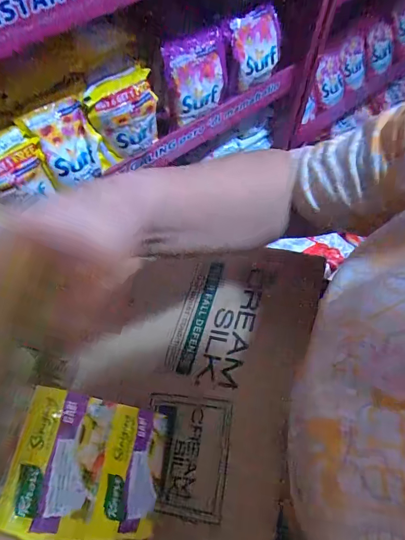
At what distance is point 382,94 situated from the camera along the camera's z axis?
0.948 m

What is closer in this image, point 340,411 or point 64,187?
point 340,411

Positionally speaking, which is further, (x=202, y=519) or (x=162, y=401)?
(x=162, y=401)

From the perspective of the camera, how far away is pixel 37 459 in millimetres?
243

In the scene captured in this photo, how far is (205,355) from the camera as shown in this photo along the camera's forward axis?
410 mm

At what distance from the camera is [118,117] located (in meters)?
0.453

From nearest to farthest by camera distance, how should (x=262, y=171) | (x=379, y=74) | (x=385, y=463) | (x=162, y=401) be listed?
(x=385, y=463) < (x=262, y=171) < (x=162, y=401) < (x=379, y=74)

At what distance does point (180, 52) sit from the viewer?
1.510ft

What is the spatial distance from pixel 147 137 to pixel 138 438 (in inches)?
14.83

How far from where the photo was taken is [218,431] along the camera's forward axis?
1.232 feet

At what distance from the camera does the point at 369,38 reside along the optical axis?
80.1 cm

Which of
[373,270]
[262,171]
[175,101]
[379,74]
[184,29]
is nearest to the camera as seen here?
[373,270]

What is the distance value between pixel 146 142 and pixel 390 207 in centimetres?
35.6

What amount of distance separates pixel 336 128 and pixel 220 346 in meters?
0.742

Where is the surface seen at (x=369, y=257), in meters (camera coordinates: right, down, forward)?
(0.117, -0.009, 0.261)

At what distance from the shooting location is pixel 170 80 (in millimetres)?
475

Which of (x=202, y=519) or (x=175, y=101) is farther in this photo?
(x=175, y=101)

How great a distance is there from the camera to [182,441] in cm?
37.6

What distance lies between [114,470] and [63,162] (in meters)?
0.340

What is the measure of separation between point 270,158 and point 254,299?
0.538ft

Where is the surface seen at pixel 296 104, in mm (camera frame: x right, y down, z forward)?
(188, -329, 741)

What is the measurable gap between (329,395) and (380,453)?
44mm

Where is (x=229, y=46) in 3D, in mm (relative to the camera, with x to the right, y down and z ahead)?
(36, -300, 498)
